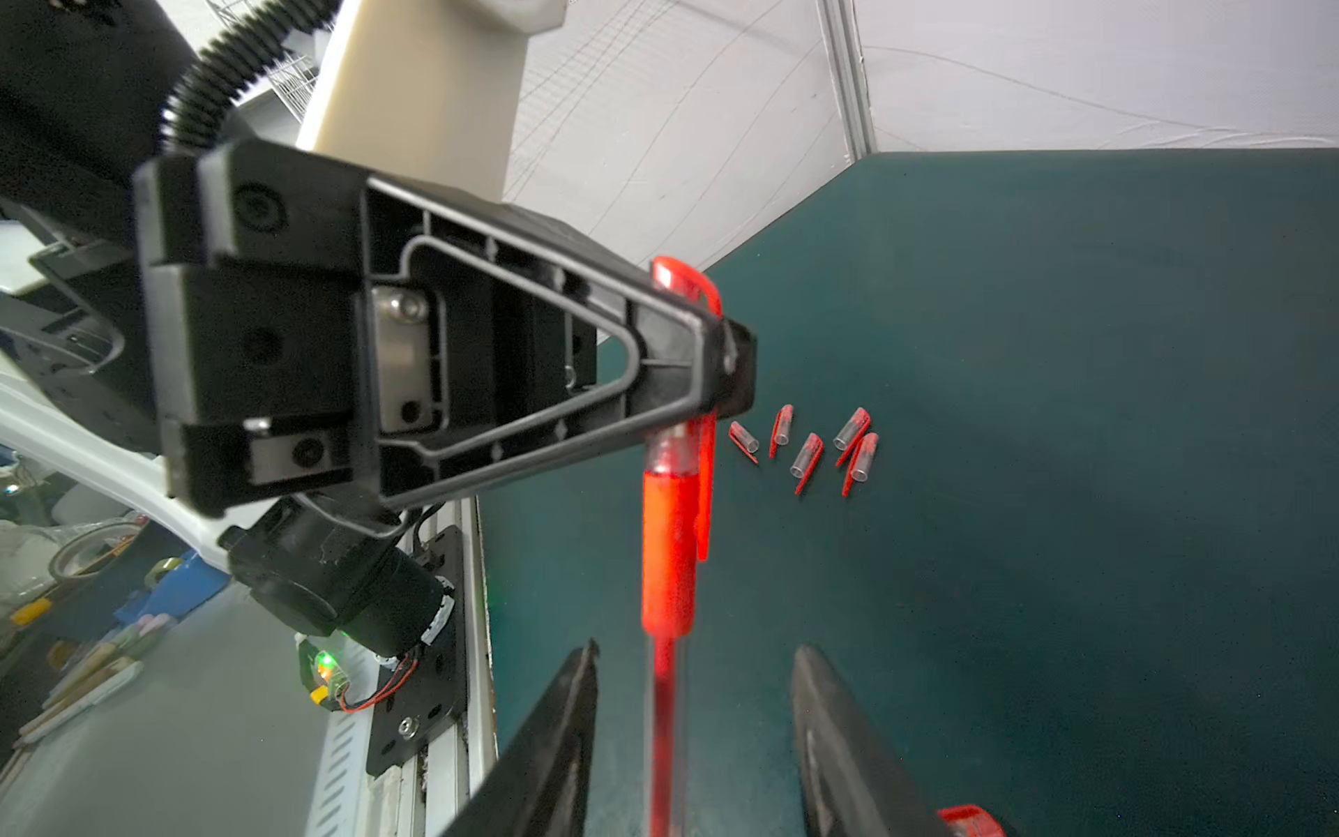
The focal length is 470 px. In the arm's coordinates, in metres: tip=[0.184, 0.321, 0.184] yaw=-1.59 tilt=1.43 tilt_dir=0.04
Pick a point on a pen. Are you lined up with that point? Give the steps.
Pen: pixel (667, 536)
Spot straight below the gripper: (688, 676)
Error right in the image ≈ 0.007 m (measured parallel to the ground, though from here the point appears left of the landing spot)
Error up in the image ≈ 0.010 m
Image right, in the arm's axes = (cos(yaw), sin(yaw)) = (cos(-1.59), sin(-1.59)) = (-0.019, -1.000)
Image up, in the arm's axes = (-sin(yaw), cos(yaw)) = (1.000, -0.019)
Move = error right × image right + error up × image up = 0.007 × (-0.019, -1.000) + 0.010 × (1.000, -0.019) = (0.010, -0.007) m
Goal = tip + move = (0.184, 0.321) + (0.010, -0.007) = (0.194, 0.314) m
Distance to move = √(0.010² + (-0.007)²) = 0.012 m
Lined up (within 0.02 m)? 0.012 < 0.02, so yes
